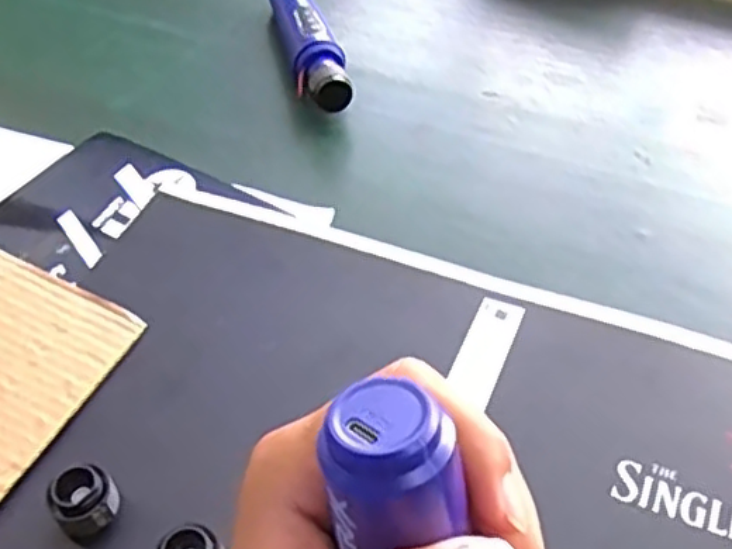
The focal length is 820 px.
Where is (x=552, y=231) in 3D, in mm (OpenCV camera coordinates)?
(115, -27, 511)

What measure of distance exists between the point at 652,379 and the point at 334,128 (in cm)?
29.3

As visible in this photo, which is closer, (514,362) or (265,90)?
(514,362)

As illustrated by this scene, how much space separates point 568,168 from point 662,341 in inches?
6.28

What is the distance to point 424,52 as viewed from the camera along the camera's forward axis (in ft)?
2.193

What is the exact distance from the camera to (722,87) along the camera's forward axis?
2.008 ft

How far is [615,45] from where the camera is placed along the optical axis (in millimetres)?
665

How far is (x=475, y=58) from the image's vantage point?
66.0cm

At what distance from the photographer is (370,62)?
2.130 feet

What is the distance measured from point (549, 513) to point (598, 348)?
0.101 metres

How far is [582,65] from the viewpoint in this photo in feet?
2.117

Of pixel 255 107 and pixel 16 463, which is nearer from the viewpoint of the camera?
pixel 16 463

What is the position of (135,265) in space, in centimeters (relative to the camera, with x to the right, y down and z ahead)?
(-13.8, -0.5, 49.3)

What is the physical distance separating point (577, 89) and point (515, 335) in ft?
0.856

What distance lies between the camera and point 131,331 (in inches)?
17.94

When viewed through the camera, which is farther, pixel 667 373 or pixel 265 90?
pixel 265 90

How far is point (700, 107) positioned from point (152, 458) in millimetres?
445

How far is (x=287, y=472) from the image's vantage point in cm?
21.7

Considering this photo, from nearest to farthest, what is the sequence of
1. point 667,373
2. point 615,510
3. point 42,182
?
point 615,510, point 667,373, point 42,182

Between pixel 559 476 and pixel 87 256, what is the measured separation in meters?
0.300

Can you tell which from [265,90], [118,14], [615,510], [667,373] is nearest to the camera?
[615,510]

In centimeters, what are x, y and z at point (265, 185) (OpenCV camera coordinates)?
(-6.8, -6.0, 55.5)

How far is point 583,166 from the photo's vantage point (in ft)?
1.824
